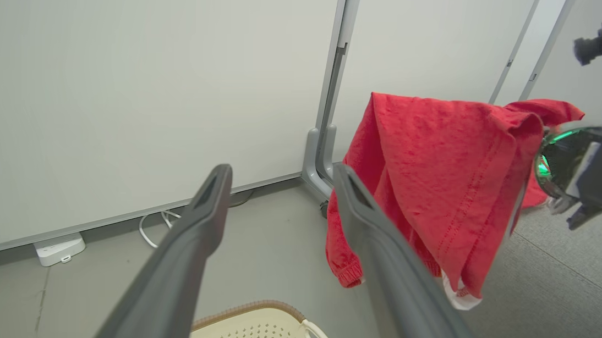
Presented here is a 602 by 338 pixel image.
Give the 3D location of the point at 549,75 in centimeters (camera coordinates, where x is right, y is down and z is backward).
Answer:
(113.7, -42.9, -119.9)

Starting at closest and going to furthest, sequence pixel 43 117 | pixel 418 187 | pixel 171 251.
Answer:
pixel 171 251 → pixel 418 187 → pixel 43 117

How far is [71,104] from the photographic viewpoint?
480mm

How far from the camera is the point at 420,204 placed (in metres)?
0.20

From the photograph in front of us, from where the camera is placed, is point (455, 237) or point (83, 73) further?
point (83, 73)

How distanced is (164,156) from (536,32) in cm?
163.9

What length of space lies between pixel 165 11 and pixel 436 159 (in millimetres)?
549

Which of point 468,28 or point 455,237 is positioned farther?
point 468,28

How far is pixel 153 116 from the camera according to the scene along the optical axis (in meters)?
0.57

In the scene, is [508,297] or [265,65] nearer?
[508,297]

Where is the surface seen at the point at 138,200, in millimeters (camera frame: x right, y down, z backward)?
(-408, 81, -662)

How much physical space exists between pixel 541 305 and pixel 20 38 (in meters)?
0.87

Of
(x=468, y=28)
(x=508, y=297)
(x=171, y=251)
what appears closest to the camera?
(x=171, y=251)

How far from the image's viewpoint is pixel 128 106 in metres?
0.54

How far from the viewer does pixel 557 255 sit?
14.08 inches

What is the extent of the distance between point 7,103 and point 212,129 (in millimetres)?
381

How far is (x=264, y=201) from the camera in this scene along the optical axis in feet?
2.96

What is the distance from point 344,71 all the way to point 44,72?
715mm

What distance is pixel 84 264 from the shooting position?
614 millimetres

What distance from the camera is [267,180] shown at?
2.850 ft

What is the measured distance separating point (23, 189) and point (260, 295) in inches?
21.31

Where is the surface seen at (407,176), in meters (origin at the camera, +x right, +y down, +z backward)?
(0.080, 0.006, -0.206)

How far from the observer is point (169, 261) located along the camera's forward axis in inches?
2.56
